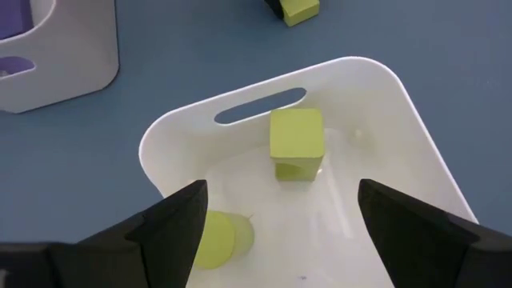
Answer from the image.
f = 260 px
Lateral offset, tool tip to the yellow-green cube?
Right 1.1 cm
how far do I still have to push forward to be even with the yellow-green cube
3.7 cm
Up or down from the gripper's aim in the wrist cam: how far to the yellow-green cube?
Up 0.7 cm
